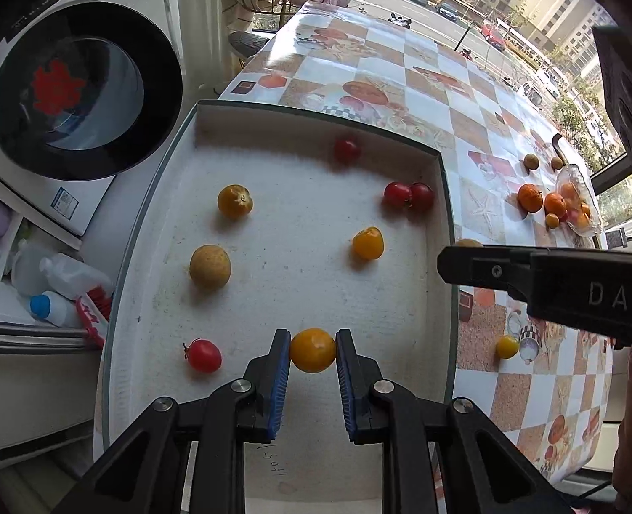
Q: Could you estimate how far the orange fruit near (313,350) is from the camera (inches)?
A: Roughly 4.3 inches from the viewpoint.
Q: Check: the spot at pixel (349,414) nearer than 4 inches to camera? True or false?
A: True.
Q: Identify the one closer to the camera: the yellow tomato near (507,347) or the spot at pixel (134,371).
A: The spot at pixel (134,371) is closest.
Q: Please report the distance between the lens and the brown fruit near (210,267). I need it in inches.
A: I'd say 5.5 inches.
Q: does the tray near (445,219) sit further than 9 inches away from the lens
True or false?
A: False.
Q: Not the pixel distance, the real one: how far is the tray near (445,219) from the yellow tomato near (507,347) (inches)?
A: My estimate is 5.0 inches.
